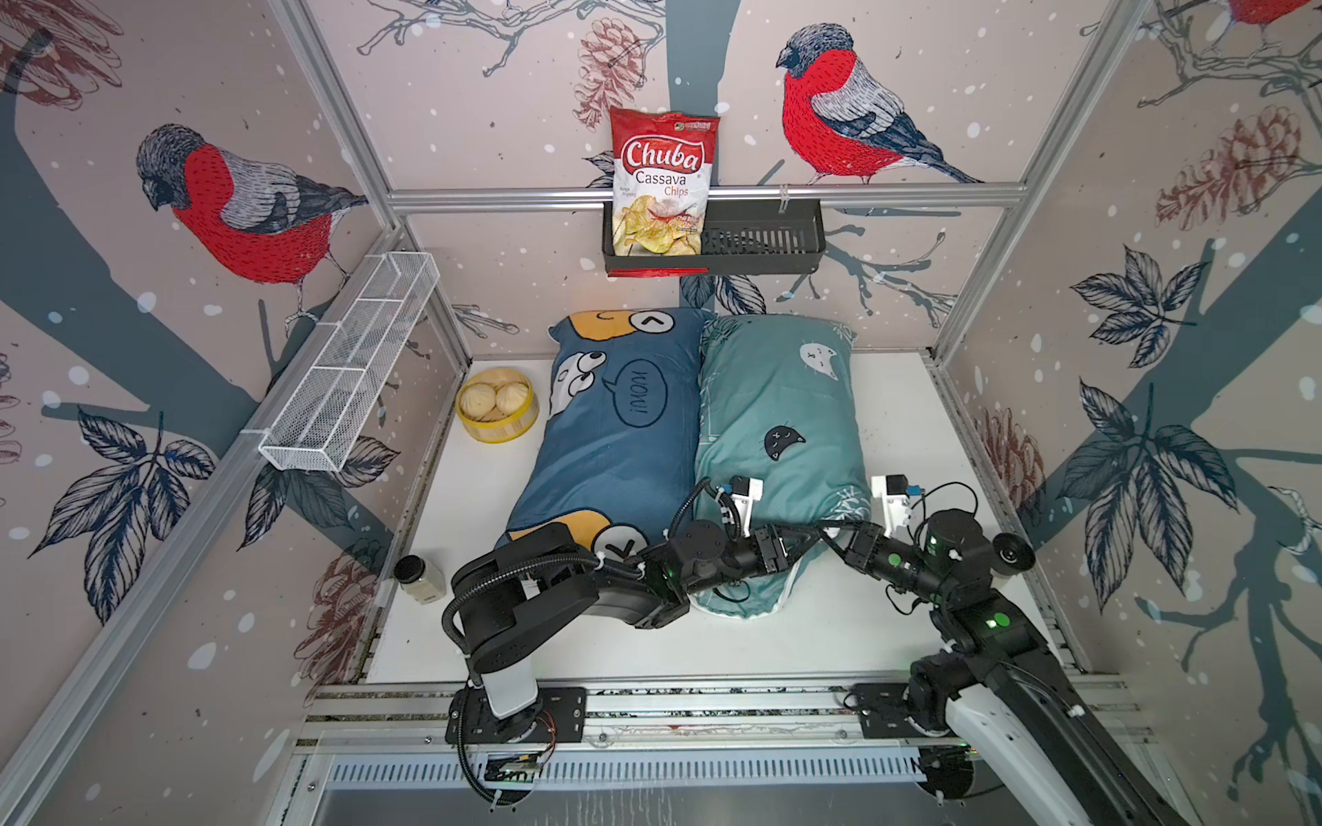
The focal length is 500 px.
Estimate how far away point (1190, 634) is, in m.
0.67
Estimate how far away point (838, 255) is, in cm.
108.5
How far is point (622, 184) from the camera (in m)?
0.87
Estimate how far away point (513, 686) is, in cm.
59.4
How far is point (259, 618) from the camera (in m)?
0.67
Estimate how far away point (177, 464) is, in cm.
57.4
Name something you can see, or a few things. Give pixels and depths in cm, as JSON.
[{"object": "white wire mesh shelf", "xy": [306, 433], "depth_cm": 70.6}, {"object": "small black-lidded jar", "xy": [410, 567], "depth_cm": 80.0}, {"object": "black round knob", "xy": [1009, 553], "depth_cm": 78.9}, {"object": "red Chuba chips bag", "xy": [664, 164], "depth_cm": 84.2}, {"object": "yellow tub of biscuits", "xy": [495, 405], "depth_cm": 108.6}]
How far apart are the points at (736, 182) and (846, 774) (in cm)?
98.4
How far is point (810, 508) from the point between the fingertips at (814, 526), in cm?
4.9
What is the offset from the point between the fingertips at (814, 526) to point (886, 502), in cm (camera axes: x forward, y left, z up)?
-5.0, -8.7, 4.6
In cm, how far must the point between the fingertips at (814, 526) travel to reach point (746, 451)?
18.0
